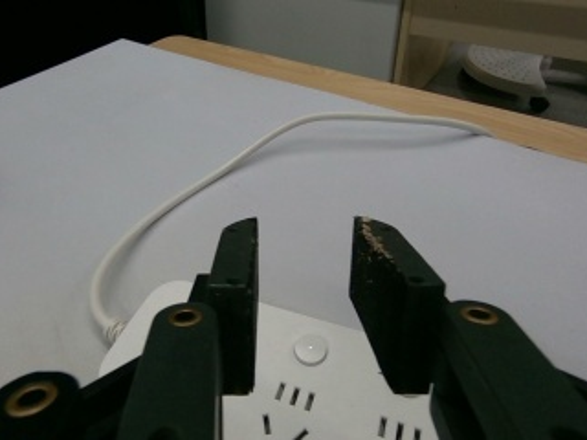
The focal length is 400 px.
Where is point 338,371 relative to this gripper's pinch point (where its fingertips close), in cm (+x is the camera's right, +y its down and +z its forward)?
(1.7, 5.8, 5.9)

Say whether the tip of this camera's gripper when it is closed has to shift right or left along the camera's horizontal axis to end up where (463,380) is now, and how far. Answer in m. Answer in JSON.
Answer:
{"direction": "right", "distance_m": 0.023}

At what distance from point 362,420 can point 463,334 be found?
0.111 meters

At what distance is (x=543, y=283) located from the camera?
24.0 centimetres

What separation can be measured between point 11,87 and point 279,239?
0.430m

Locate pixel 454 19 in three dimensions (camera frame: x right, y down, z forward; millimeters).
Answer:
(506, -636, 1287)

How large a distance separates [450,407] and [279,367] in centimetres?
11.4

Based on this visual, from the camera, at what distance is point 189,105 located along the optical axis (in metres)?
0.414

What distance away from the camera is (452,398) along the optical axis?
0.068 m

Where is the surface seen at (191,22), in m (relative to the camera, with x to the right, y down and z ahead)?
(-0.392, -0.758, 1.504)

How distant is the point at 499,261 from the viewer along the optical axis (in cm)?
25.2

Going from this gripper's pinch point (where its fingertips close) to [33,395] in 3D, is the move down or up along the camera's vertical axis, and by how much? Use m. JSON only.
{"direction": "down", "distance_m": 0.020}

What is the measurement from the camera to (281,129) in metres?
0.337

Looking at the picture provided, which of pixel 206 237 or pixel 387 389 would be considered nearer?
pixel 387 389

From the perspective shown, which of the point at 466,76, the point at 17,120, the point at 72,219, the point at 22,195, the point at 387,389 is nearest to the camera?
the point at 387,389

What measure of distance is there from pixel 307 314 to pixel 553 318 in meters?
0.132

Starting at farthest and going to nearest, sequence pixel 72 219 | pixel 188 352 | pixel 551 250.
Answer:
pixel 72 219
pixel 551 250
pixel 188 352

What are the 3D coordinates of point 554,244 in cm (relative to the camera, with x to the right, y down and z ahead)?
(16.5, 1.6, 26.2)

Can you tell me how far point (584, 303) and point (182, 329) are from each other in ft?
0.804

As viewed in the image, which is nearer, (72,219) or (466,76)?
(72,219)

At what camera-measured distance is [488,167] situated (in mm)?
324

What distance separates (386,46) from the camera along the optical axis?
1405mm

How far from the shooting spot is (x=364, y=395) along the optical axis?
16.4cm

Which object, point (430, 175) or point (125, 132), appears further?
point (125, 132)

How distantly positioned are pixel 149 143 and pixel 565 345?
1.113 ft

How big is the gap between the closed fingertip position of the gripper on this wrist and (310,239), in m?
0.156

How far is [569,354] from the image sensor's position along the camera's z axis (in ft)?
0.681
